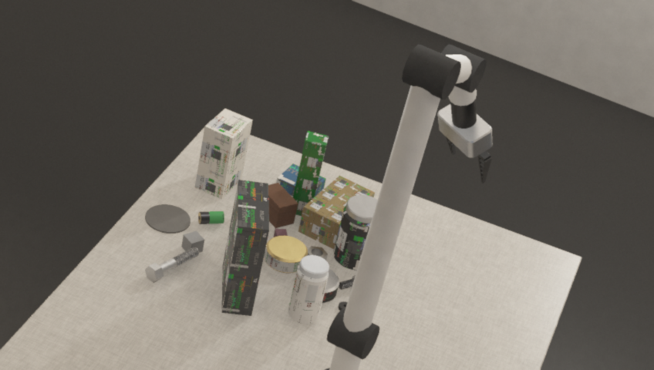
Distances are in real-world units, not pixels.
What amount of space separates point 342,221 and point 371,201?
71 mm

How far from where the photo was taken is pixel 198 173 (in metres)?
2.954

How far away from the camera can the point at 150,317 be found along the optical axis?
102.99 inches

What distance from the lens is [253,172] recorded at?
306.5cm

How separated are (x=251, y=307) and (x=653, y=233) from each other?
2305mm

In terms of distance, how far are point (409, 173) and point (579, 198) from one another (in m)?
2.548

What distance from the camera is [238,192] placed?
103.58 inches

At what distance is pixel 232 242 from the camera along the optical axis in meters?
2.619

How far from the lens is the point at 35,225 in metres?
4.045

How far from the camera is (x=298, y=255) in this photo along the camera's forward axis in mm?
2796

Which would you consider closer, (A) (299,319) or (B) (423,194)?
(A) (299,319)

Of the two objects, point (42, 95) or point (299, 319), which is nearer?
point (299, 319)

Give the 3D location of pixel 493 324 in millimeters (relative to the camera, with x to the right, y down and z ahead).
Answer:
(333, 279, 2789)

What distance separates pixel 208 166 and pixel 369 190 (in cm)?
34.5

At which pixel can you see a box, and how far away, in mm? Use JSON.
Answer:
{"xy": [223, 153], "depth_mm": 2901}

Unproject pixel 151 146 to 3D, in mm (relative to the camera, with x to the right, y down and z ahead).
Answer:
(-562, -122, 4479)

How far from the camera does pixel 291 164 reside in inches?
120.77

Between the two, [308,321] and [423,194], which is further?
[423,194]
